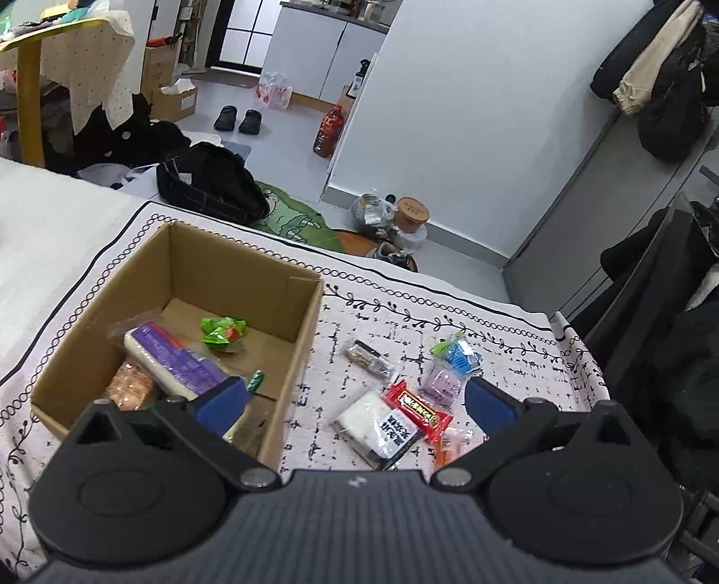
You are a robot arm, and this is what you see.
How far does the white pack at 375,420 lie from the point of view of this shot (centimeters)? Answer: The depth is 27.4 centimeters.
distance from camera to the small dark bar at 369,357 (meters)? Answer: Maybe 0.328 meters.
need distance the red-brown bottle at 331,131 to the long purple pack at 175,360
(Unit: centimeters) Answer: My estimate is 154.8 centimeters.
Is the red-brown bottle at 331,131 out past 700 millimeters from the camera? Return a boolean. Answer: True
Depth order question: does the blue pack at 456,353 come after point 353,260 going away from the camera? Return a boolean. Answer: False
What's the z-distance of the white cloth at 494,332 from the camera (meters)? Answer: The camera is 0.431 meters from the white cloth at 494,332.
